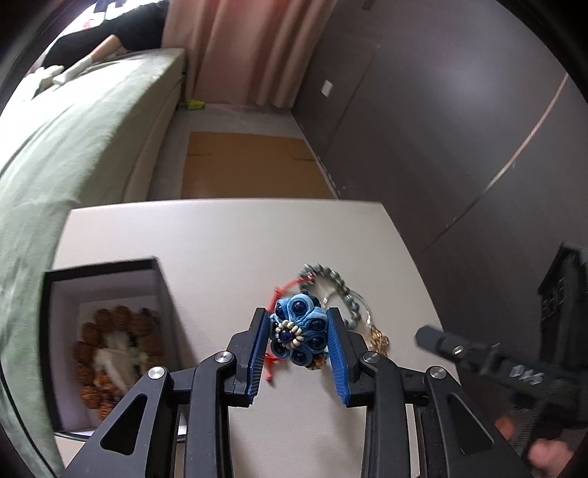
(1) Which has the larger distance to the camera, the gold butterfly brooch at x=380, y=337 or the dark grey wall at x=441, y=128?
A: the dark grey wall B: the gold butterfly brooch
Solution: A: the dark grey wall
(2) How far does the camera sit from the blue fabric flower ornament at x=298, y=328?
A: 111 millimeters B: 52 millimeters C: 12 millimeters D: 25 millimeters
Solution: A: 111 millimeters
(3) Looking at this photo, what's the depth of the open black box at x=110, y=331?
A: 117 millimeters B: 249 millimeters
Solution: A: 117 millimeters
